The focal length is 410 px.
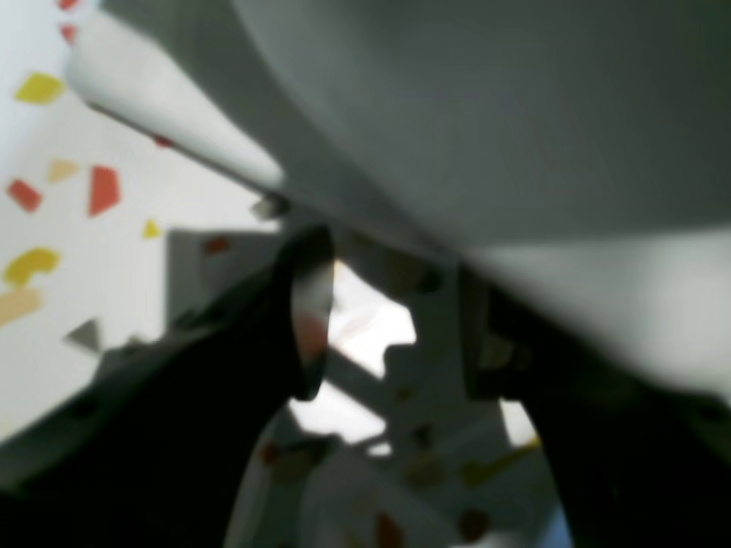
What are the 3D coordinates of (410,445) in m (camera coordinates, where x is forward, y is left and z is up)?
(0.110, -0.012, -0.046)

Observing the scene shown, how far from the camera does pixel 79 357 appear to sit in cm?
10.7

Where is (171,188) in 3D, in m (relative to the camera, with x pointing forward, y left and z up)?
(0.108, 0.048, 0.021)

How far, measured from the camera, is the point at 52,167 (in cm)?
10.7

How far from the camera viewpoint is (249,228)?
10.8cm

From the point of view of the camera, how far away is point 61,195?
107mm

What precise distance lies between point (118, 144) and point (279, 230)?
0.04m

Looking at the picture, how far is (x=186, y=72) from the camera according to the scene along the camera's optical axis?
109mm

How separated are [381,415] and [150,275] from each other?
0.222ft

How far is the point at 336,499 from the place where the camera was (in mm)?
109

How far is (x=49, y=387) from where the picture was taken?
4.18 inches

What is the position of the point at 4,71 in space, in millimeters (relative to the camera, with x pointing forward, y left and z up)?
(108, 86, 49)

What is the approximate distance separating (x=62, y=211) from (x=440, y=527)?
12.5cm

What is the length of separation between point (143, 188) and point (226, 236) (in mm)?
23

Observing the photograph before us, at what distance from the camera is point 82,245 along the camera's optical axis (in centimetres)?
10.7

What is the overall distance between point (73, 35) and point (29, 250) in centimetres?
5.4

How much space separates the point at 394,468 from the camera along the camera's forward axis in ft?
0.36
